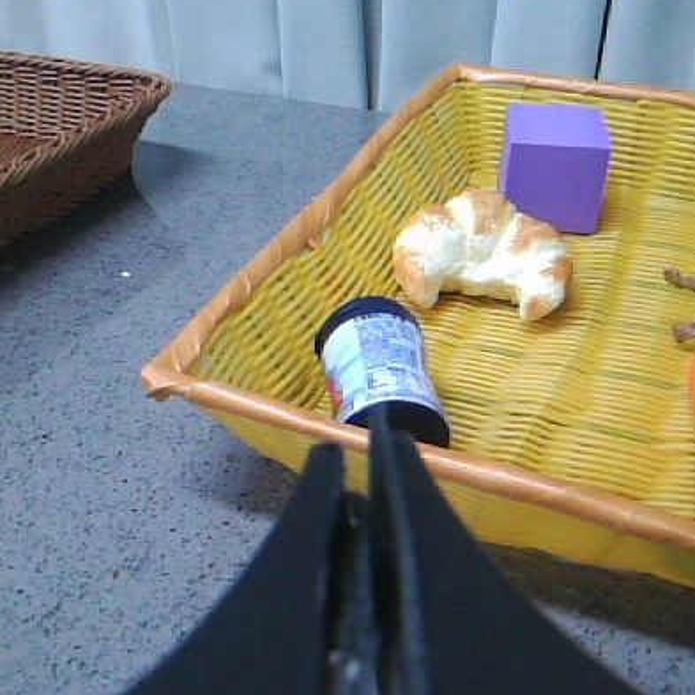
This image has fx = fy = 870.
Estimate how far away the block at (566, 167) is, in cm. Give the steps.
Actual size ≈ 6.4 cm
Edge pixels: (501, 159), (608, 173)
Size in pixels = √((608 - 501)² + (173 - 159)²) = 108 px
Depth = focal length · actual size / size in pixels = 870 · 6.4 / 108 = 51.6 cm
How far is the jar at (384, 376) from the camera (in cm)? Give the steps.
Actual size ≈ 4.1 cm
Edge pixels: (330, 393), (425, 365)
Size in pixels = √((425 - 330)² + (393 - 365)²) = 99 px
Depth = focal length · actual size / size in pixels = 870 · 4.1 / 99 = 36.0 cm
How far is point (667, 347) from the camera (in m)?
0.451
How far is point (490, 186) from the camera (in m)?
0.598
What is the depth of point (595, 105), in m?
0.585
